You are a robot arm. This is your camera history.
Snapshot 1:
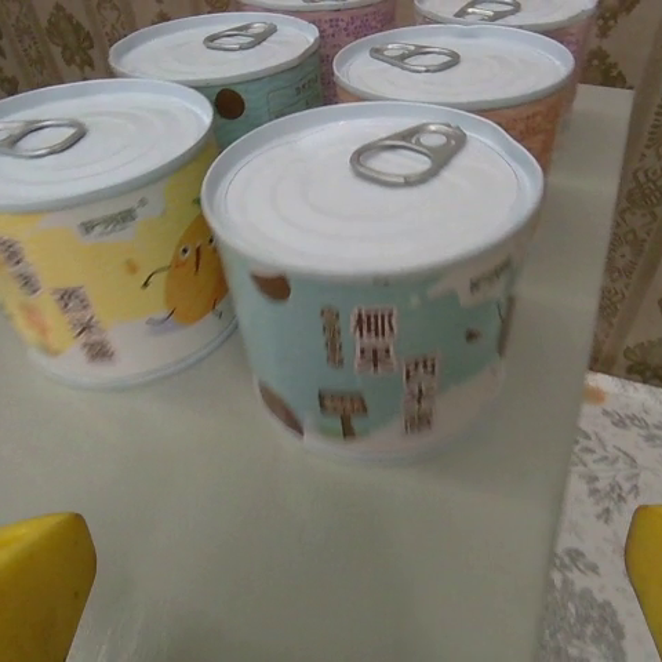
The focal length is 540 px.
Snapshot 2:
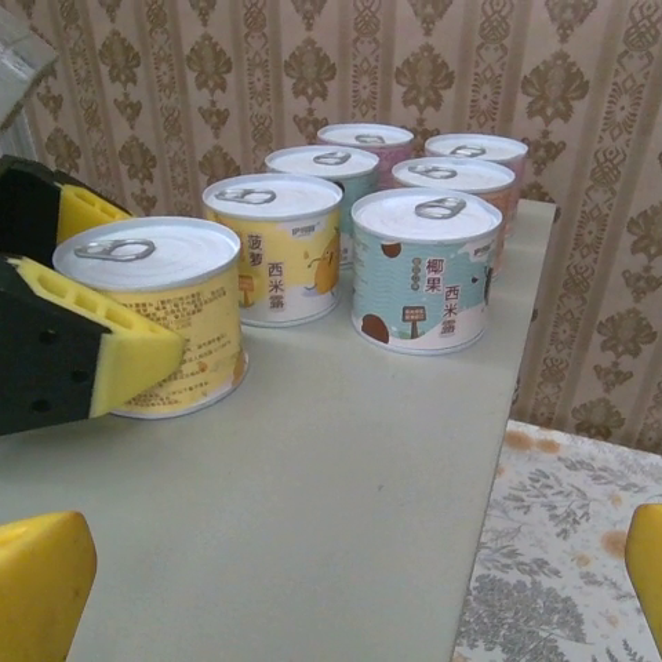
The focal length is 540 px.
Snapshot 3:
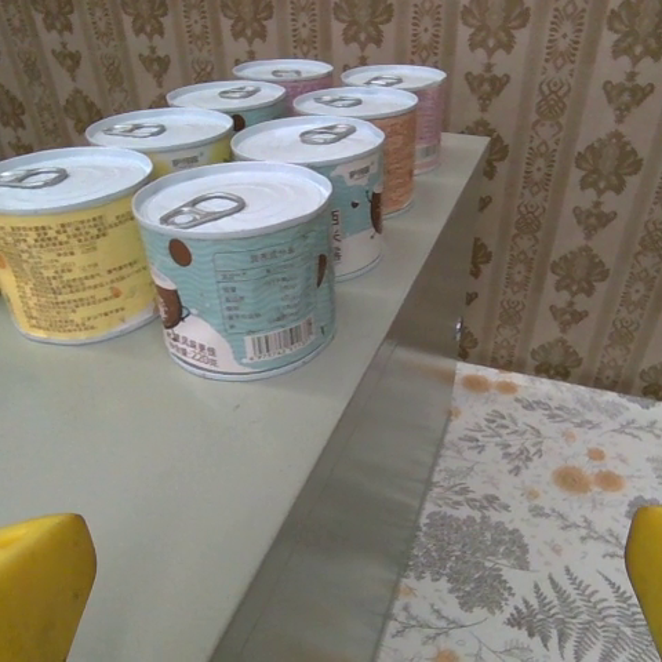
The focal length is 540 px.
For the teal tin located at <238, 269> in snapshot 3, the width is 7 cm.
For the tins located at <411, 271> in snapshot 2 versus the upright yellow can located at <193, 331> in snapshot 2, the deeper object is the tins.
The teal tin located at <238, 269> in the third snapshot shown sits 18 cm from the camera.
